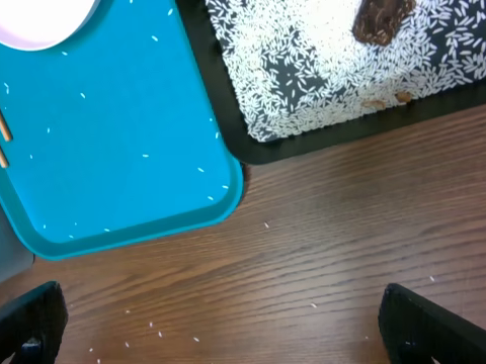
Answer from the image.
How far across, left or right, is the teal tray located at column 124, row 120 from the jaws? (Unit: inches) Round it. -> left 4 in
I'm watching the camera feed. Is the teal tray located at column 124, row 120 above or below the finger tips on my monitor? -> above
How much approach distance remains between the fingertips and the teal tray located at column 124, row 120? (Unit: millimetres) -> roughly 242 mm
